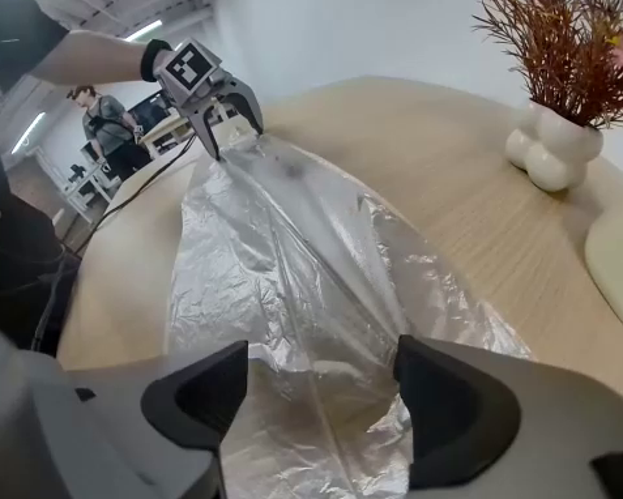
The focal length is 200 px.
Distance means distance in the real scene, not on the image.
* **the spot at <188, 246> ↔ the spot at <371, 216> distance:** 19 cm
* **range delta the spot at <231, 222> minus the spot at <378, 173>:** -4 cm
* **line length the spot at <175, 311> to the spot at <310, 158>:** 22 cm
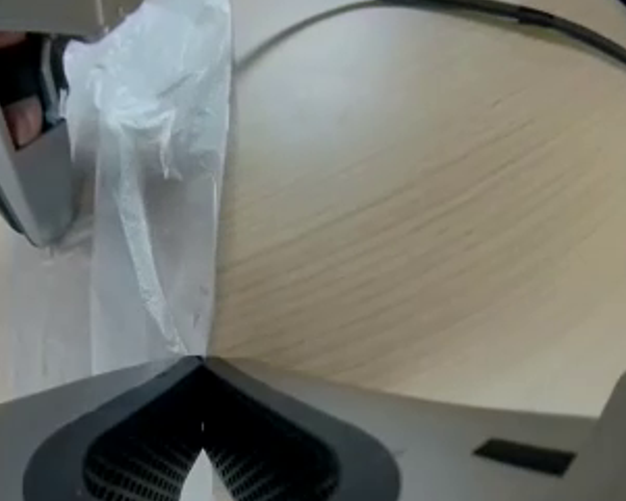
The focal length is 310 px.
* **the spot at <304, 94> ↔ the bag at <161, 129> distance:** 9 cm
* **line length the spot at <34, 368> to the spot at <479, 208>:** 24 cm
